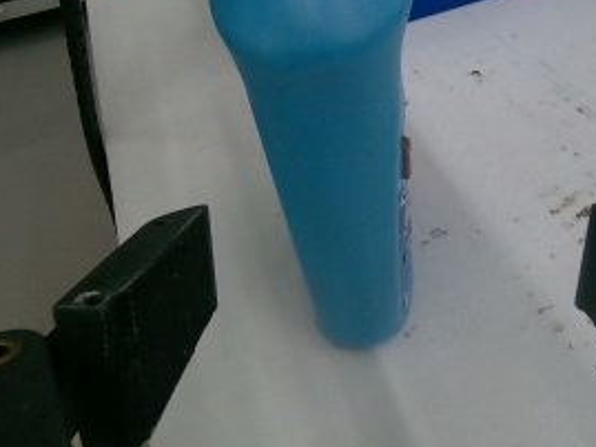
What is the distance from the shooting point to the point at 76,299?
6.9 cm

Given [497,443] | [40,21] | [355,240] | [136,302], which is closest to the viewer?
[136,302]

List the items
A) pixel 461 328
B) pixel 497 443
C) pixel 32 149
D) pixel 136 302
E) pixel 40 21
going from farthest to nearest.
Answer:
pixel 40 21
pixel 32 149
pixel 461 328
pixel 497 443
pixel 136 302

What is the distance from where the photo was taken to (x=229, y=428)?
21.1 centimetres

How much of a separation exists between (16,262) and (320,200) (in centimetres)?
121.8

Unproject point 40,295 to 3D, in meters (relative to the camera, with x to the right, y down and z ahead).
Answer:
(-0.547, 0.154, 1.102)

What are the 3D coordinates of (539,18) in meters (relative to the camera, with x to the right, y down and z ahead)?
(0.191, -0.163, 0.356)

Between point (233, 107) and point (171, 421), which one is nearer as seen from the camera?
point (171, 421)

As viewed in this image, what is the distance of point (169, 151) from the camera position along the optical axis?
328 millimetres

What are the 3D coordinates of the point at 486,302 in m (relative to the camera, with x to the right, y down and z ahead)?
(0.090, 0.038, 0.222)

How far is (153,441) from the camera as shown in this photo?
21.5 cm

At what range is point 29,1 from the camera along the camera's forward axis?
5.460 ft

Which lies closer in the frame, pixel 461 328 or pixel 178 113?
pixel 461 328

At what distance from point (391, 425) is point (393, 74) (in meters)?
0.147

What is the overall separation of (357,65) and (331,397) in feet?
0.501

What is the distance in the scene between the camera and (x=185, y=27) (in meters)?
0.426

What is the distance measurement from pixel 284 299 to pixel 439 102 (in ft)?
0.564

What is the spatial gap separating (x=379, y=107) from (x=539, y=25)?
0.313m

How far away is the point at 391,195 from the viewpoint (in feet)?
0.478

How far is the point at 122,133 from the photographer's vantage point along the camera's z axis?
1.143ft

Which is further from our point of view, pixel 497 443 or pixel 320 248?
pixel 497 443

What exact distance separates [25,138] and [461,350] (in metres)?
1.531

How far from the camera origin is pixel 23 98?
158.2 cm
